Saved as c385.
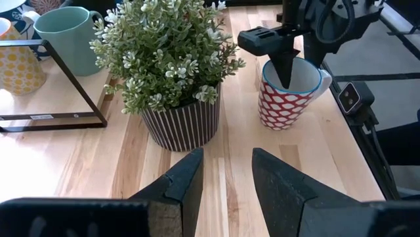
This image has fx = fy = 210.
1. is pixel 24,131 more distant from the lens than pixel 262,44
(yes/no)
Yes.
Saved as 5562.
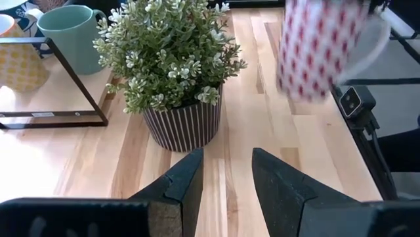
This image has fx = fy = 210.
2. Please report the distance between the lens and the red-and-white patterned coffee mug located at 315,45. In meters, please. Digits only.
0.221
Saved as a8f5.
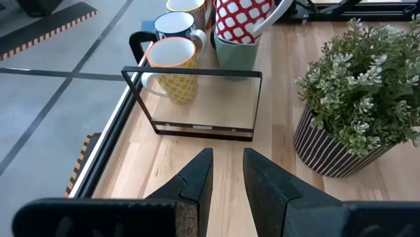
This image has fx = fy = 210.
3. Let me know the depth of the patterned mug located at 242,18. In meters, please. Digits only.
0.291
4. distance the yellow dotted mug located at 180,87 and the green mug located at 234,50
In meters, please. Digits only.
0.117
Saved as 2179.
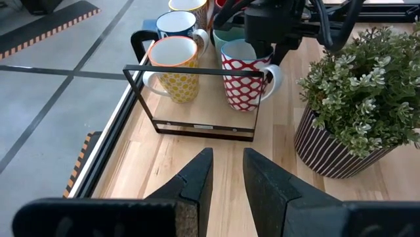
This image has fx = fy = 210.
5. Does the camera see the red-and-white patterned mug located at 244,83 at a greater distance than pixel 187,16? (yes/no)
No.
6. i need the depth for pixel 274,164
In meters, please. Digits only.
0.083
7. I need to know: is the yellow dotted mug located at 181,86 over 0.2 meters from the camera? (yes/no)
Yes.
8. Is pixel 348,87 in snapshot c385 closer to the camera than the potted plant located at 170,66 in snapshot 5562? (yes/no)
No.
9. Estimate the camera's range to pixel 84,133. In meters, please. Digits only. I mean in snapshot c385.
0.387
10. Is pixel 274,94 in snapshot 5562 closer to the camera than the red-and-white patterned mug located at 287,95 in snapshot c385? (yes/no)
No.
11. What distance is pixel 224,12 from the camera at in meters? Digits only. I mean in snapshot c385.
0.644
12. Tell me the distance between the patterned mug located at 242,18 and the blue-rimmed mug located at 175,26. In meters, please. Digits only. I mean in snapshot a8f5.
0.186
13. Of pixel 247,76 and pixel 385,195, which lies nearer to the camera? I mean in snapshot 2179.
pixel 247,76
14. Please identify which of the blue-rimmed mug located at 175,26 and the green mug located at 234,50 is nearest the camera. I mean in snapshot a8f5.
green mug
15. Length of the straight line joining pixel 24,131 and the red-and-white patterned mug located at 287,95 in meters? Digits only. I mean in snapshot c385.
0.468
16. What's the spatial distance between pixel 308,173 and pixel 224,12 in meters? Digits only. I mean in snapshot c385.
0.528
